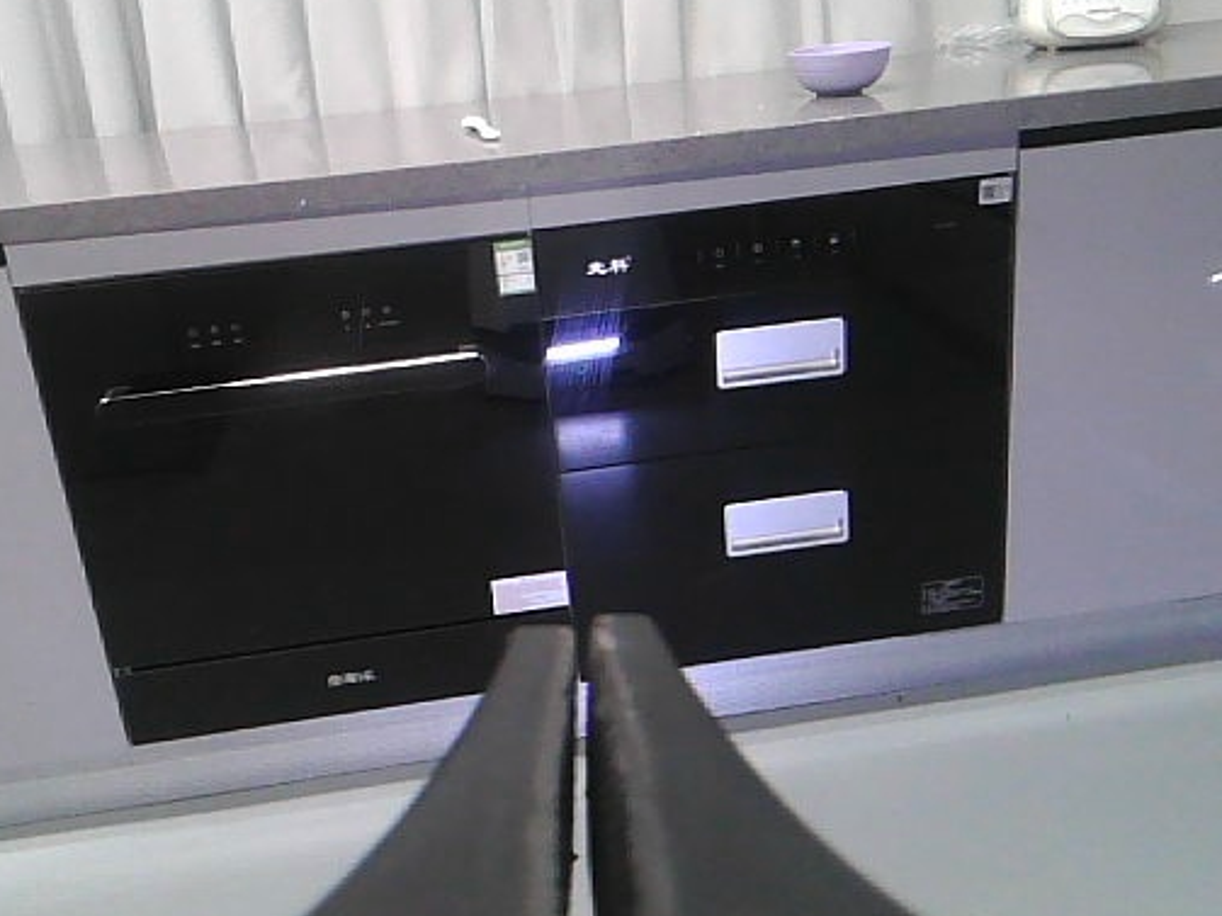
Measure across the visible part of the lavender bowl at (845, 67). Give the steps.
True span ≈ 11.1 cm
Edge pixels: (794, 72), (884, 64)
Apparent span = √((884 − 794)² + (72 − 64)²) = 90 px
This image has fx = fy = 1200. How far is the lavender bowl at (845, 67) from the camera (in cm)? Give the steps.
Depth = focal length × true span / apparent span = 1200 × 11.1 / 90 = 148.0 cm
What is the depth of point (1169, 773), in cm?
150.1
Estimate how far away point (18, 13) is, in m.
1.881
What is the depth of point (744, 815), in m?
0.081
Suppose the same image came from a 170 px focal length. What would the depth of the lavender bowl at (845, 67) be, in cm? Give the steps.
Depth = focal length × true span / apparent span = 170 × 11.1 / 90 = 21.0 cm
